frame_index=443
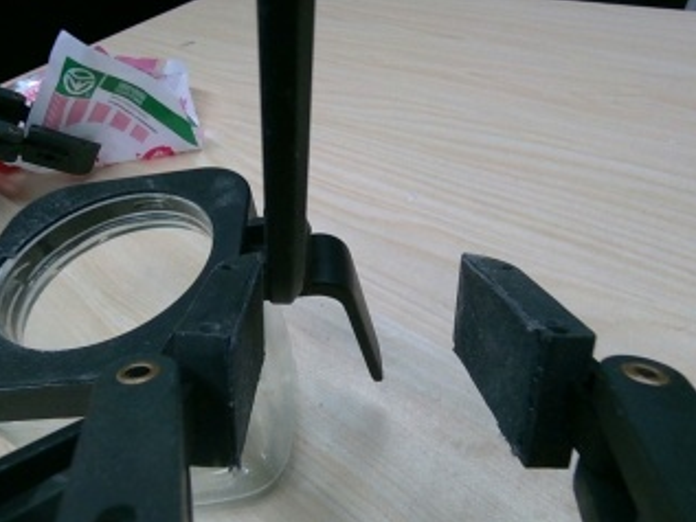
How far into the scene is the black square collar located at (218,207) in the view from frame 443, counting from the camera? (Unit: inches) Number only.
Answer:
4.8
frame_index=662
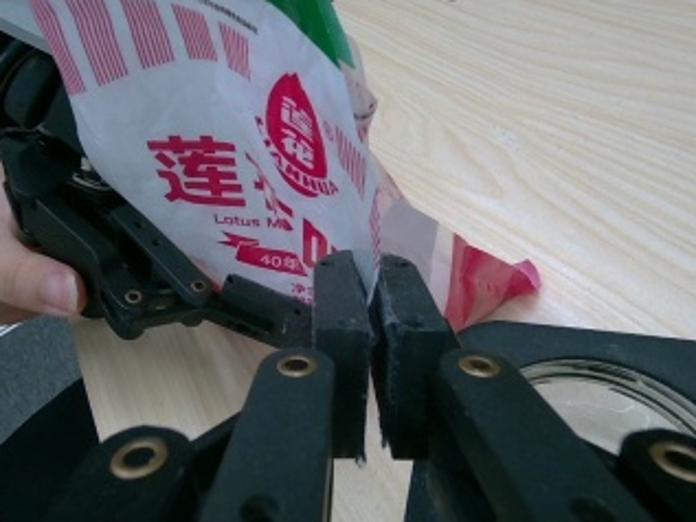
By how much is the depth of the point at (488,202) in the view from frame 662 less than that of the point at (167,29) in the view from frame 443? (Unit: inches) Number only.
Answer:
9.0
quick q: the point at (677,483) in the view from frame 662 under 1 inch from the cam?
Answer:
nope
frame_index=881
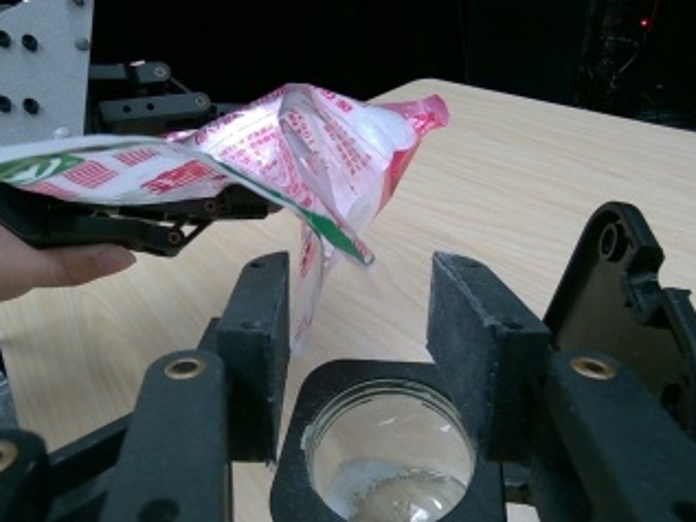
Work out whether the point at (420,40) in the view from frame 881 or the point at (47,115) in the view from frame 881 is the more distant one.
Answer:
point at (420,40) in the view from frame 881
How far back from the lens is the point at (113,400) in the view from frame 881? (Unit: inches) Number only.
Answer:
11.6
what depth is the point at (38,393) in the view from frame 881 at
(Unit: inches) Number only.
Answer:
12.1
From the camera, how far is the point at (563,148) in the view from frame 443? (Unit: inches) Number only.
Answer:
10.8
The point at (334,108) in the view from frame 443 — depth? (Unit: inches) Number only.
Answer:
13.1
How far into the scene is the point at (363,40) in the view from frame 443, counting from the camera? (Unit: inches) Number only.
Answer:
16.3
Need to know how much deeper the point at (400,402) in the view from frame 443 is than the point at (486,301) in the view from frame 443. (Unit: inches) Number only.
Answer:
3.3
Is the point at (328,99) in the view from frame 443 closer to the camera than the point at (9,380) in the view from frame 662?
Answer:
yep
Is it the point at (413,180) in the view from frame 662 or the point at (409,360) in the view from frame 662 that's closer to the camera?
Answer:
point at (409,360) in the view from frame 662
